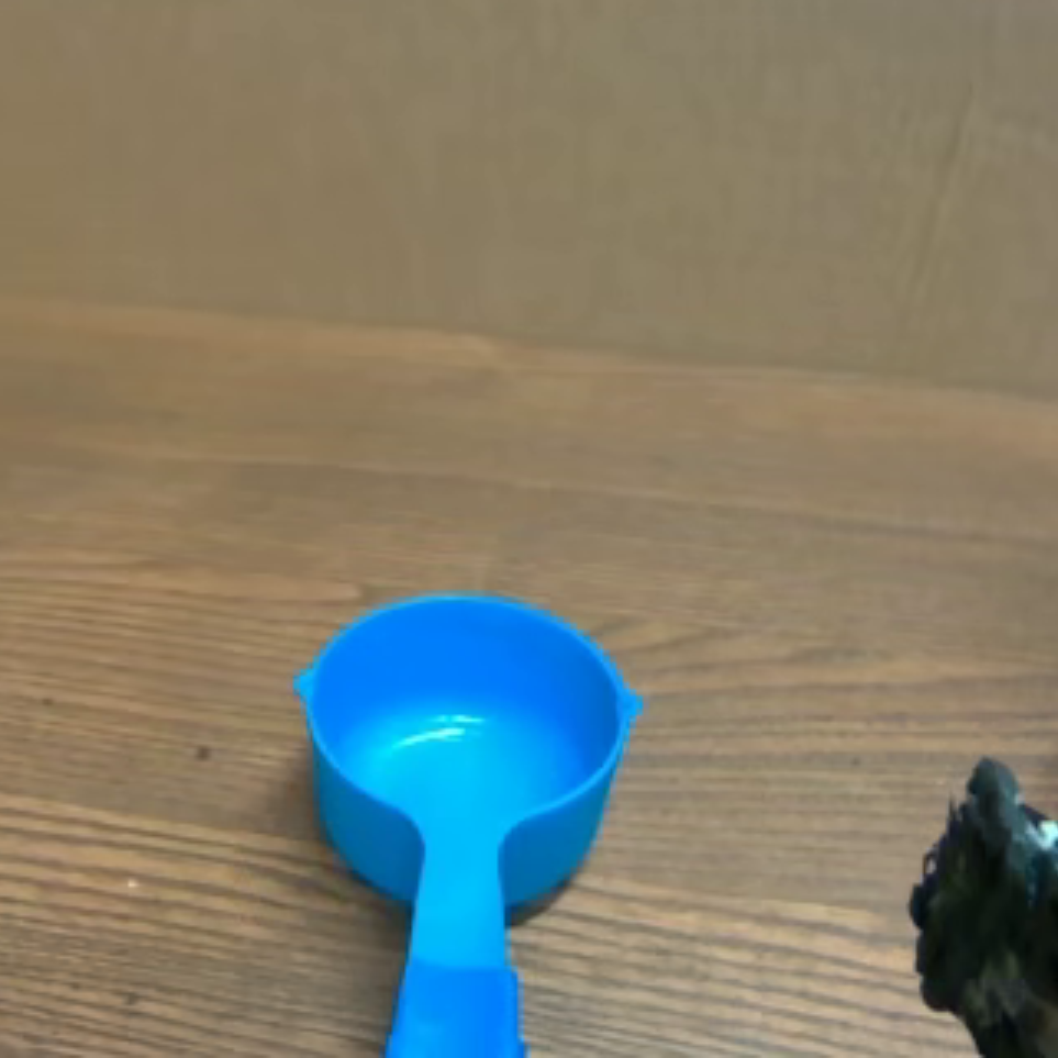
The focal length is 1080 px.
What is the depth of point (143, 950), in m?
0.272
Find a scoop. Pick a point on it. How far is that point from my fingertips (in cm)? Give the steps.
Where the fingertips would meet: pixel (438, 847), depth ≈ 9.5 cm
Scoop: pixel (469, 706), depth ≈ 33.6 cm
Forward = object depth - fingertip depth = 33.6 - 9.5 = 24.1 cm
Right of the fingertips ≈ 0.7 cm
Down from the fingertips ≈ 4.1 cm
Total distance = √(forward² + right² + down²) = √(24.1² + 0.7² + 4.1²) = 24.5 cm
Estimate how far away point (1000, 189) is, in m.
0.552
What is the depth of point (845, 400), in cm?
57.1
